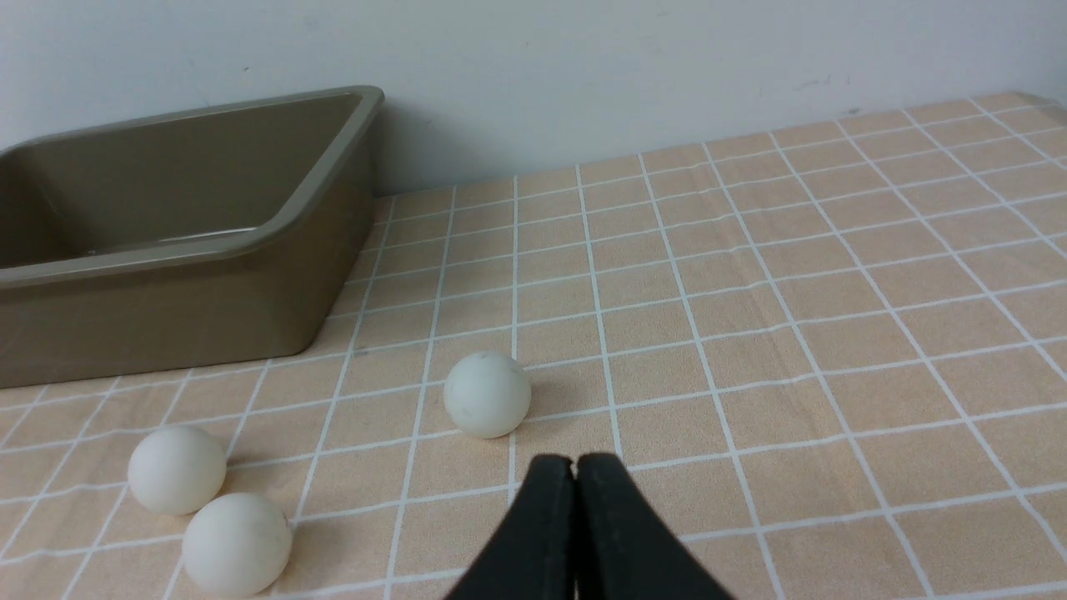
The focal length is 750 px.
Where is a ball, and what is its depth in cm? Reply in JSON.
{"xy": [487, 384], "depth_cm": 33.0}
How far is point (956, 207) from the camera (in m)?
0.439
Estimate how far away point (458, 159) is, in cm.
59.2
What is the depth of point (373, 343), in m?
0.436
